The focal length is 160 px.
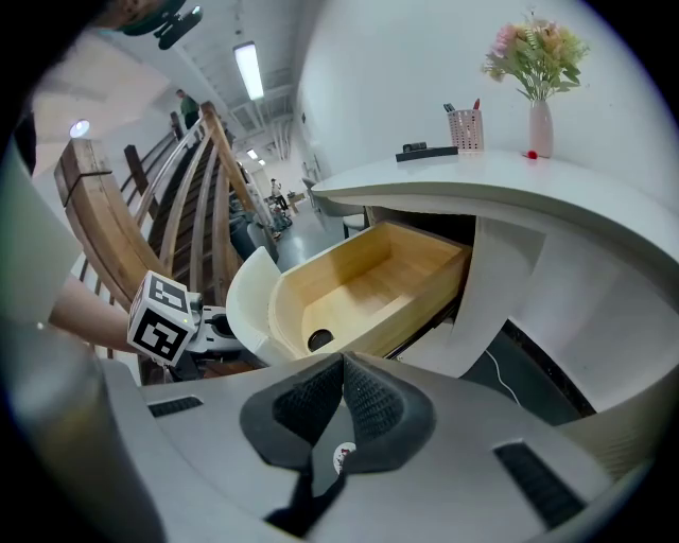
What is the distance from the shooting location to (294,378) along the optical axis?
0.071 m

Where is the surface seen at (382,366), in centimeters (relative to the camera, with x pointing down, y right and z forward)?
(5.7, 2.3, 8.4)

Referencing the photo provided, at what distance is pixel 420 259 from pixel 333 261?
190 mm

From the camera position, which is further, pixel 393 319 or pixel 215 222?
pixel 215 222

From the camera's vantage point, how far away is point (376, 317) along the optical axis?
0.181 meters

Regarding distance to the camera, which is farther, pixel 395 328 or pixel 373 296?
pixel 373 296

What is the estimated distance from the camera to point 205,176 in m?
1.015

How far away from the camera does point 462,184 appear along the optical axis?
7.1 cm

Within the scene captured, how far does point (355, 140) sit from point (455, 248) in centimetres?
141.9

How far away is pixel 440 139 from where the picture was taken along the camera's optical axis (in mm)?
525

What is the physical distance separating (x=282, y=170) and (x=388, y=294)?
468.6 cm

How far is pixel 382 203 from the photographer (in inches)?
5.36

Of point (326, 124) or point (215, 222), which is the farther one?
point (326, 124)

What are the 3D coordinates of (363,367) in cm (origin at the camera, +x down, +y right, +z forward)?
(5.7, 1.2, 8.4)

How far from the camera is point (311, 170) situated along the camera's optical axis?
3151 millimetres

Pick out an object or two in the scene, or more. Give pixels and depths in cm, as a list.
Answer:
- drawer (361, 275): 40.3 cm

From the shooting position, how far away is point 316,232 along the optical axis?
7.985 feet

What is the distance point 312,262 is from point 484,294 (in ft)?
1.051
